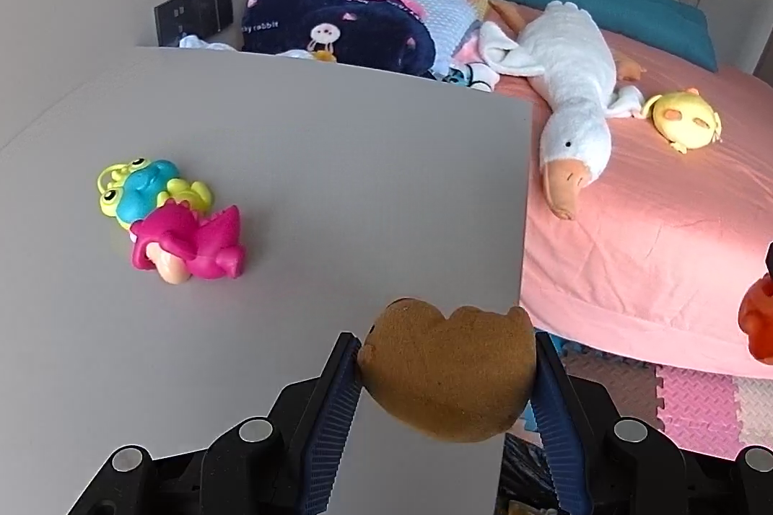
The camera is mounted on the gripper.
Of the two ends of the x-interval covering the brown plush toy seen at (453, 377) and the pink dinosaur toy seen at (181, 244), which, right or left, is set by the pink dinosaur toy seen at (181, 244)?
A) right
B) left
B
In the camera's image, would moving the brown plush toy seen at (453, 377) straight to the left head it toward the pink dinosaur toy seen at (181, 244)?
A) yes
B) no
A
